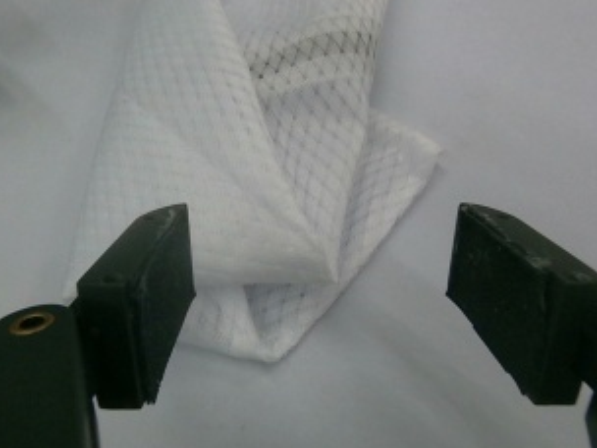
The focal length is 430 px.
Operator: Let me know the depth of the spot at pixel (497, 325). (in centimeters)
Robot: Approx. 8.5 cm.
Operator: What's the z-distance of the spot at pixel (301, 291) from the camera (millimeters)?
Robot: Approx. 162 mm.
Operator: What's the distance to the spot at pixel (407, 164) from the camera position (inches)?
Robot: Approx. 7.2 in.
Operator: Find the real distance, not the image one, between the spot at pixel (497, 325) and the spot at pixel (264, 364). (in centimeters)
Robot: Approx. 9.0 cm.
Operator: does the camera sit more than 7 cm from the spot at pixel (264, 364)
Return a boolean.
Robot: True
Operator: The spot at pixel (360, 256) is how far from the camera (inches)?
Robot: Approx. 6.5 in.
